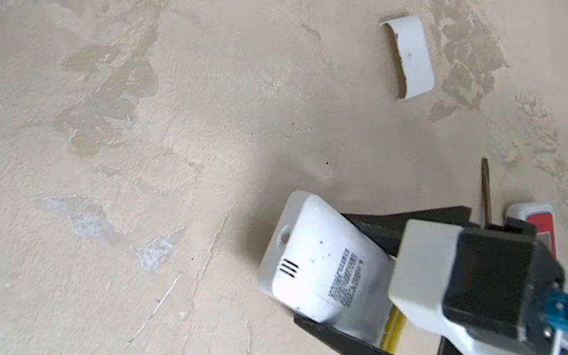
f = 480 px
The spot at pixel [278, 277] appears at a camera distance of 24.4 centimetres.
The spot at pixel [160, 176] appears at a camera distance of 24.4 centimetres.
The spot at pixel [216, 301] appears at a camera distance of 26.2 centimetres.
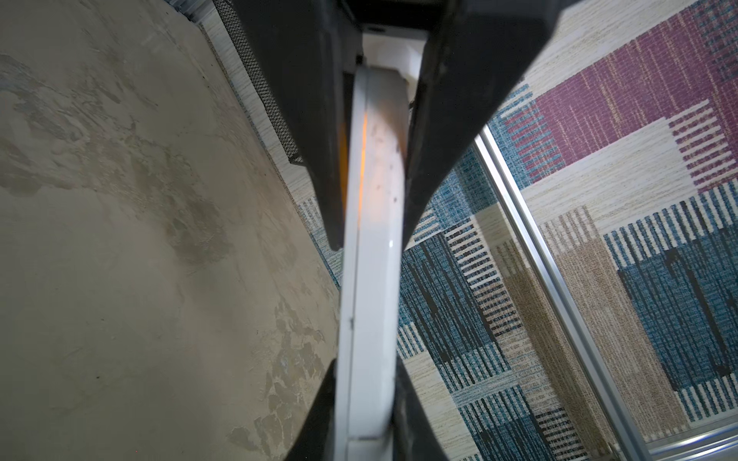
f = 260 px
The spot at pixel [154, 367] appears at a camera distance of 19.3 centimetres.
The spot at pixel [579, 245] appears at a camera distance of 50.6 centimetres.
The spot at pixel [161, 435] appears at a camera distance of 17.9 centimetres.
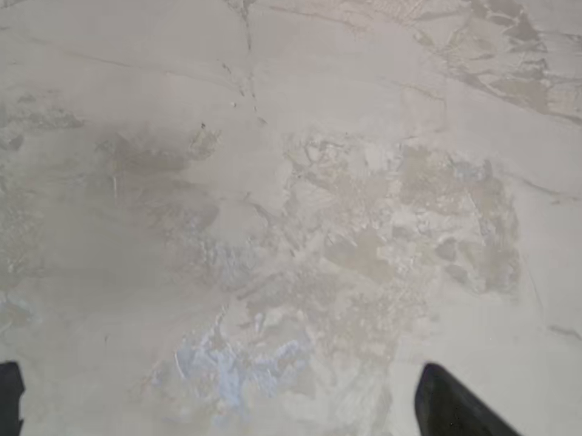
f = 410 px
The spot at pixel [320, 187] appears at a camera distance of 25.3 centimetres.
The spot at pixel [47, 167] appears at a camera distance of 21.2 centimetres.
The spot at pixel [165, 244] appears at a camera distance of 21.9 centimetres.
